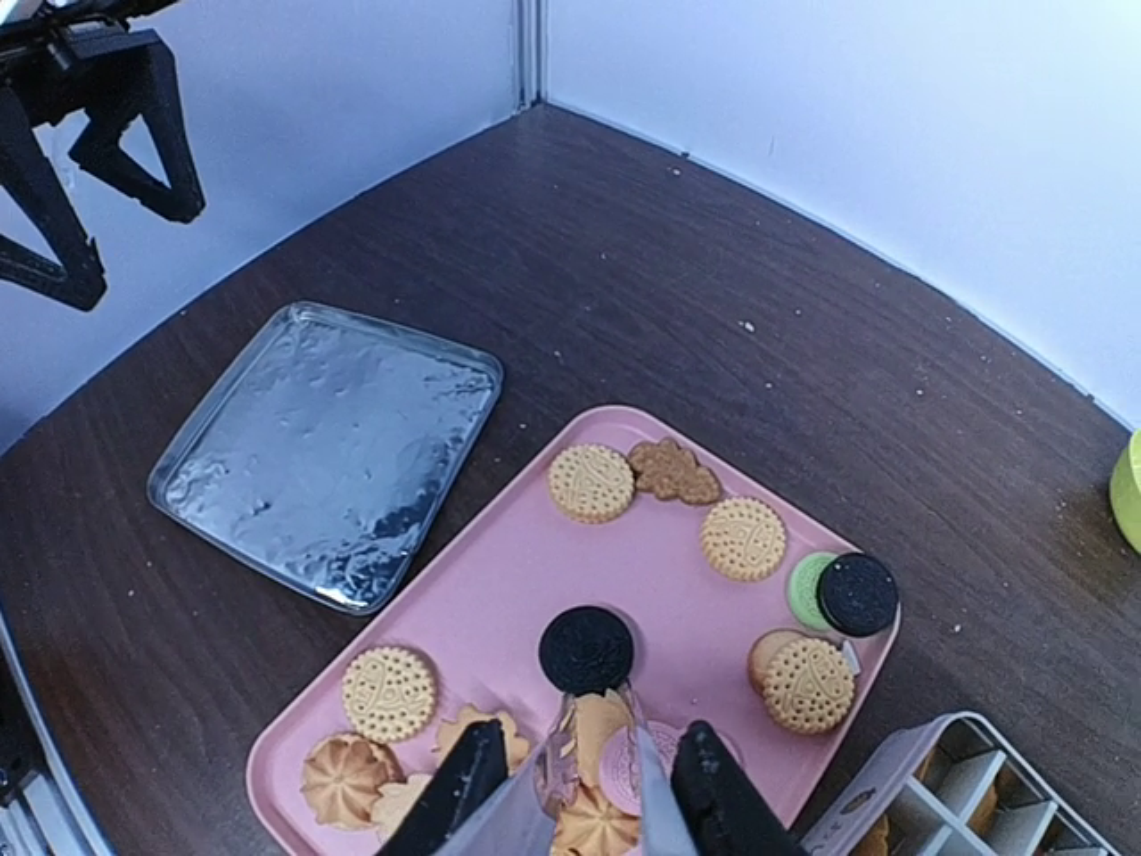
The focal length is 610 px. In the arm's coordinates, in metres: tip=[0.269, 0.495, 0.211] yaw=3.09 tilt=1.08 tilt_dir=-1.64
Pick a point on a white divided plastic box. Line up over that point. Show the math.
White divided plastic box: at (929, 810)
Where the gripper would land: (574, 795)
Offset right in the image ≈ 0.155 m
Offset up in the image ≈ -0.027 m
Image right, in the arm's axes = (cos(yaw), sin(yaw)) = (cos(3.09), sin(3.09)) = (-0.999, 0.052)
Image up, in the arm's axes = (-sin(yaw), cos(yaw)) = (-0.052, -0.999)
Move = offset right × image right + offset up × image up = 0.155 × (-0.999, 0.052) + (-0.027) × (-0.052, -0.999) = (-0.153, 0.035) m
Goal = tip + move = (0.269, 0.495) + (-0.153, 0.035) = (0.116, 0.530) m
Length of the move = √((-0.153)² + 0.035²) = 0.157 m
Lined up to begin with (within 0.02 m)? 0.157 ≥ 0.02, so no
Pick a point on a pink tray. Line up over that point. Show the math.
Pink tray: at (476, 610)
Where the gripper would land: (574, 795)
Offset right in the image ≈ -0.049 m
Offset up in the image ≈ 0.094 m
Image right, in the arm's axes = (cos(yaw), sin(yaw)) = (cos(3.09), sin(3.09)) = (-0.999, 0.052)
Image up, in the arm's axes = (-sin(yaw), cos(yaw)) = (-0.052, -0.999)
Move = offset right × image right + offset up × image up = -0.049 × (-0.999, 0.052) + 0.094 × (-0.052, -0.999) = (0.044, -0.096) m
Goal = tip + move = (0.269, 0.495) + (0.044, -0.096) = (0.313, 0.399) m
Length of the move = √(0.044² + (-0.096)²) = 0.106 m
Lined up to begin with (within 0.02 m)? 0.106 ≥ 0.02, so no
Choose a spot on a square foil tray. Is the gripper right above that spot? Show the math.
Square foil tray: at (314, 464)
Where the gripper would land: (574, 795)
Offset right in the image ≈ -0.157 m
Offset up in the image ≈ 0.178 m
Image right, in the arm's axes = (cos(yaw), sin(yaw)) = (cos(3.09), sin(3.09)) = (-0.999, 0.052)
Image up, in the arm's axes = (-sin(yaw), cos(yaw)) = (-0.052, -0.999)
Move = offset right × image right + offset up × image up = -0.157 × (-0.999, 0.052) + 0.178 × (-0.052, -0.999) = (0.148, -0.186) m
Goal = tip + move = (0.269, 0.495) + (0.148, -0.186) = (0.417, 0.309) m
Length of the move = √(0.148² + (-0.186)²) = 0.238 m
Lined up (within 0.02 m)? 0.238 ≥ 0.02, so no
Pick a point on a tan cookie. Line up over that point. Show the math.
Tan cookie: at (589, 477)
Where the gripper would land: (574, 795)
Offset right in the image ≈ 0.008 m
Offset up in the image ≈ 0.168 m
Image right, in the arm's axes = (cos(yaw), sin(yaw)) = (cos(3.09), sin(3.09)) = (-0.999, 0.052)
Image up, in the arm's axes = (-sin(yaw), cos(yaw)) = (-0.052, -0.999)
Move = offset right × image right + offset up × image up = 0.008 × (-0.999, 0.052) + 0.168 × (-0.052, -0.999) = (-0.017, -0.167) m
Goal = tip + move = (0.269, 0.495) + (-0.017, -0.167) = (0.252, 0.328) m
Length of the move = √((-0.017)² + (-0.167)²) = 0.168 m
Lined up to begin with (within 0.02 m)? 0.168 ≥ 0.02, so no
